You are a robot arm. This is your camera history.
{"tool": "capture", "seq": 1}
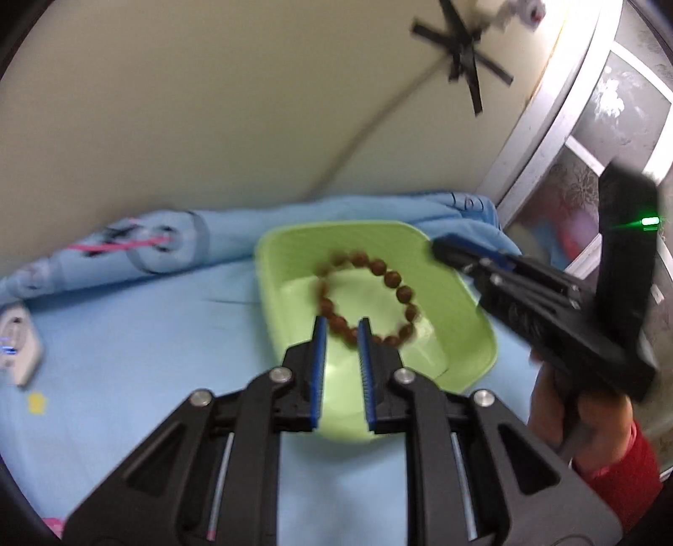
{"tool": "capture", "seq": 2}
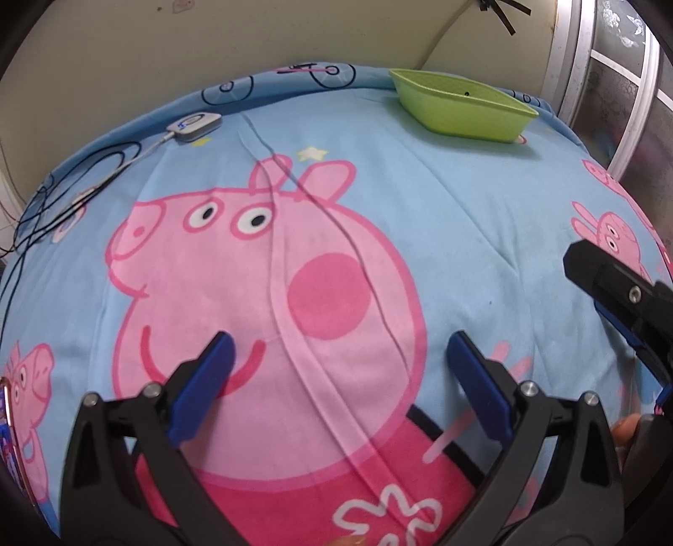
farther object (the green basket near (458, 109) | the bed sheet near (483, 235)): The green basket
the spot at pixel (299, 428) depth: 91 mm
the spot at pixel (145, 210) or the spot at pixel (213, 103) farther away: The spot at pixel (213, 103)
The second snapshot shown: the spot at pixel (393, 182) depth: 185 mm
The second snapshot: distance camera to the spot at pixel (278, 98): 315 mm
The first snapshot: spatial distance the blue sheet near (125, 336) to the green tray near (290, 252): 166 mm
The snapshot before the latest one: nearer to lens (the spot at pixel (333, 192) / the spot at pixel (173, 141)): The spot at pixel (173, 141)
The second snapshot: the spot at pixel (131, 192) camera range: 199 mm
